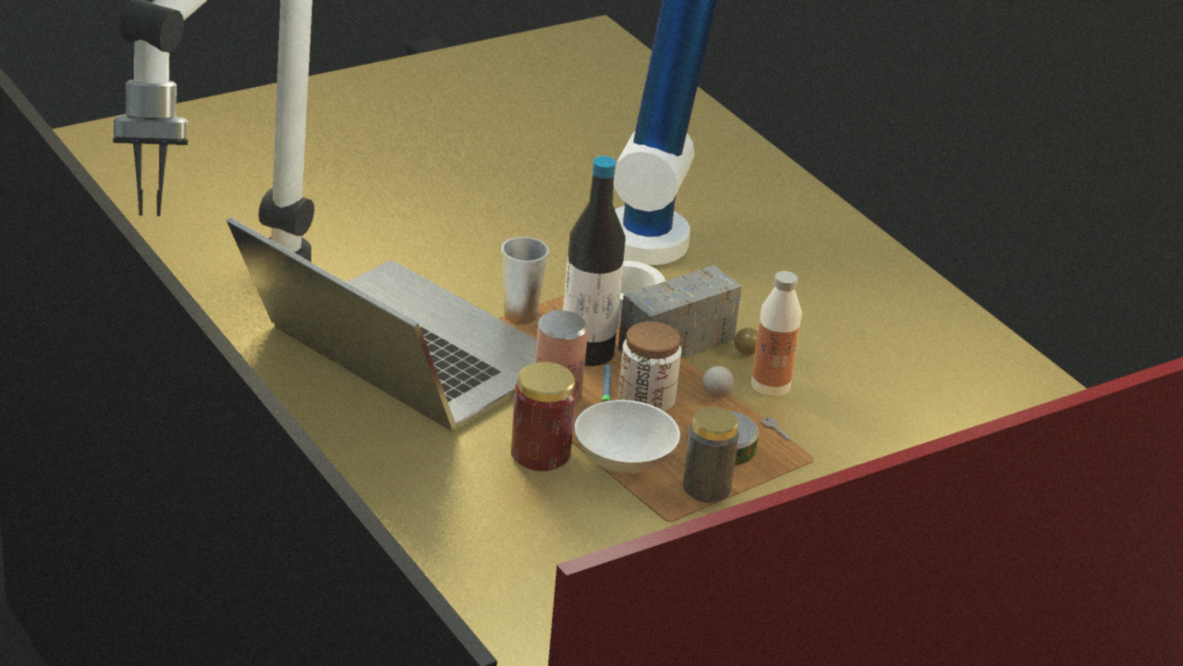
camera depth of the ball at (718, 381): 10.6 feet.
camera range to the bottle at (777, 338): 10.6 feet.
